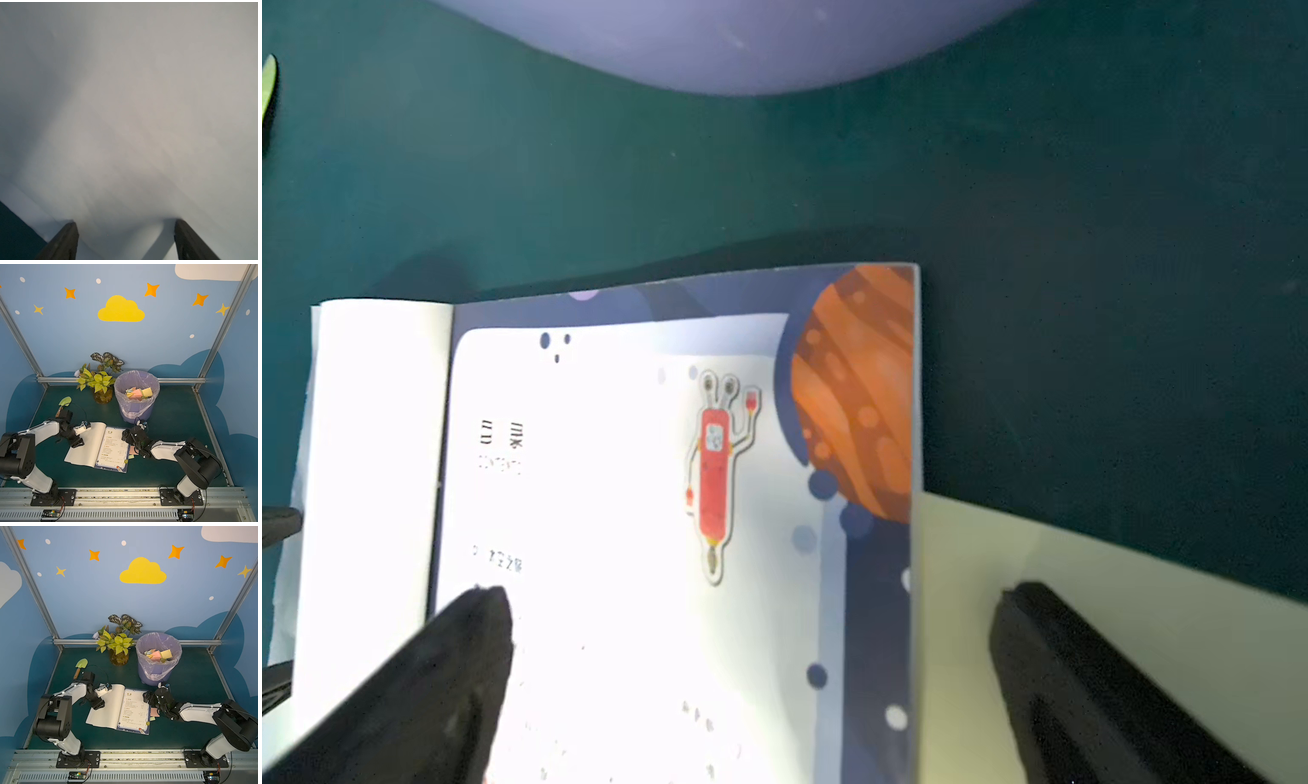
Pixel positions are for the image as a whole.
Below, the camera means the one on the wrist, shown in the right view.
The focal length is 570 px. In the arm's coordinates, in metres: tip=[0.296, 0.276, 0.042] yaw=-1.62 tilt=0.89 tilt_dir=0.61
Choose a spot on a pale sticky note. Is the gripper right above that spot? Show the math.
Pale sticky note: at (1180, 634)
Where the gripper would land: (835, 592)
Offset right in the picture ≈ 0.059 m
Offset up in the picture ≈ 0.003 m
Picture right, in the arm's axes = (cos(yaw), sin(yaw)) = (cos(-1.62), sin(-1.62)) = (-0.049, -0.999)
Picture up, in the arm's axes = (-sin(yaw), cos(yaw)) = (0.999, -0.049)
Move = offset right × picture right + offset up × picture up = 0.059 × (-0.049, -0.999) + 0.003 × (0.999, -0.049) = (0.000, -0.059) m
Target = tip + move = (0.296, 0.276) + (0.000, -0.059) = (0.296, 0.217) m
Distance to move = √(0.000² + (-0.059)²) = 0.059 m
Lined up (within 0.02 m)? 0.059 ≥ 0.02, so no
